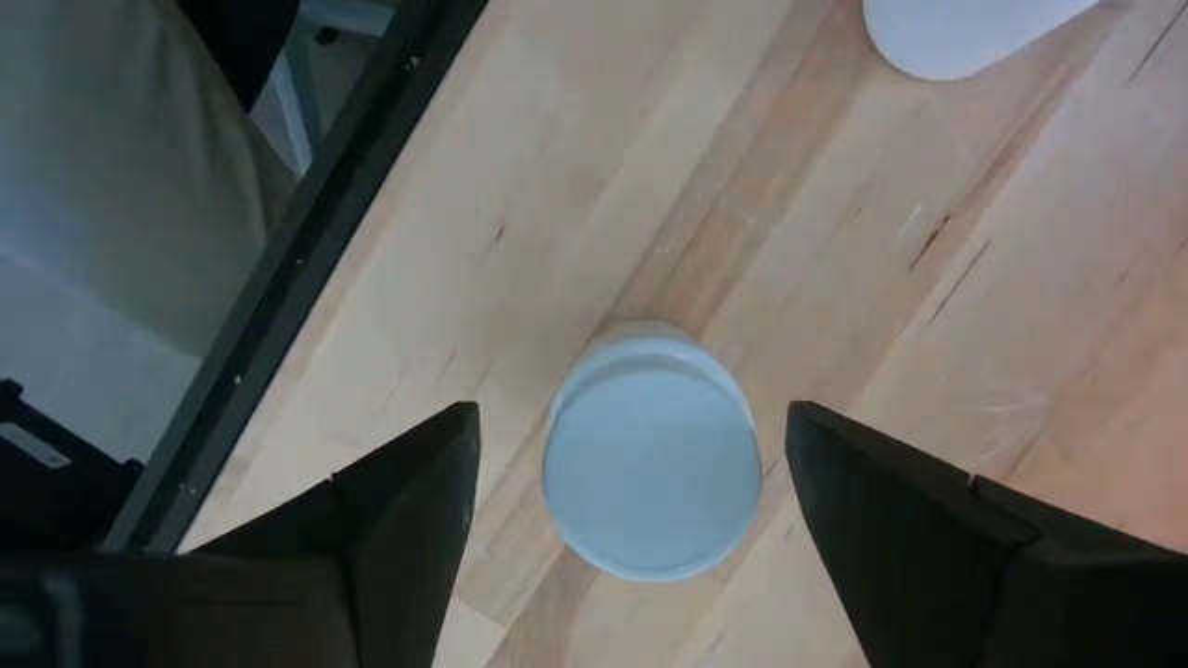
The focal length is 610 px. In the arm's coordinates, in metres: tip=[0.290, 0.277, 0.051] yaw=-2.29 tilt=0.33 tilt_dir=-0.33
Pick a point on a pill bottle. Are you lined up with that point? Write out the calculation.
Pill bottle: at (650, 475)
Spot straight below the gripper: (648, 435)
Gap right in the picture ≈ 0.000 m
Gap up in the picture ≈ -0.004 m
Picture right, in the arm's axes = (cos(yaw), sin(yaw)) = (cos(-2.29), sin(-2.29)) = (-0.659, -0.752)
Picture up, in the arm's axes = (-sin(yaw), cos(yaw)) = (0.752, -0.659)
Move = gap right × picture right + gap up × picture up = 0.000 × (-0.659, -0.752) + (-0.004) × (0.752, -0.659) = (-0.003, 0.003) m
Goal = tip + move = (0.290, 0.277) + (-0.003, 0.003) = (0.287, 0.280) m
Distance to move = √((-0.003)² + 0.003²) = 0.004 m
Lined up (within 0.02 m)? 0.004 < 0.02, so yes
